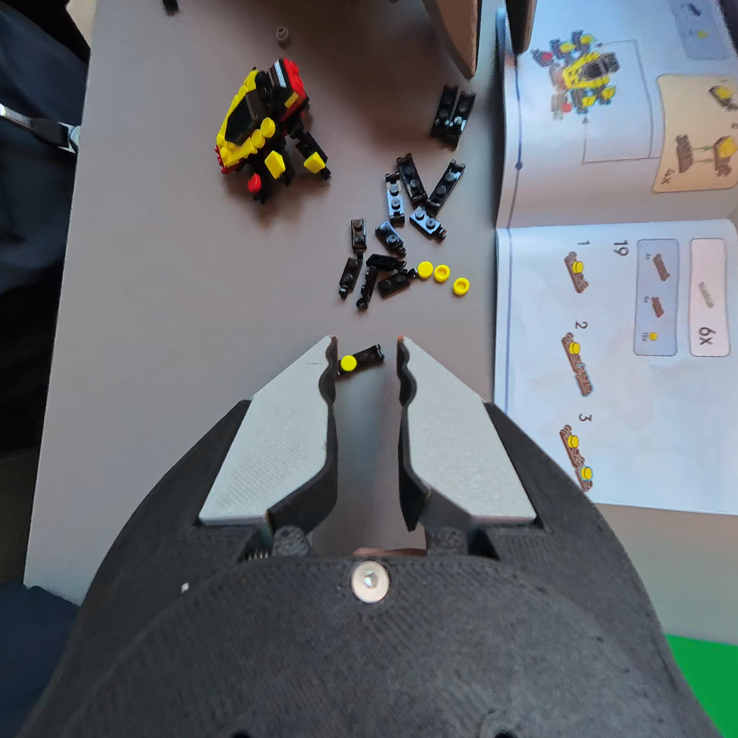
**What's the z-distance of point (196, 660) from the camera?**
The camera is 4.2 centimetres from point (196, 660).

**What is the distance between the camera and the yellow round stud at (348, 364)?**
That's 16.0 centimetres.

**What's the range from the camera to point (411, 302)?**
16.5 centimetres or so.

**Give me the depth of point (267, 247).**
It's roughly 18.0 centimetres from the lens.

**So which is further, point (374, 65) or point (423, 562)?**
My answer is point (374, 65).

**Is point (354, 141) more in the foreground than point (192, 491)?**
no

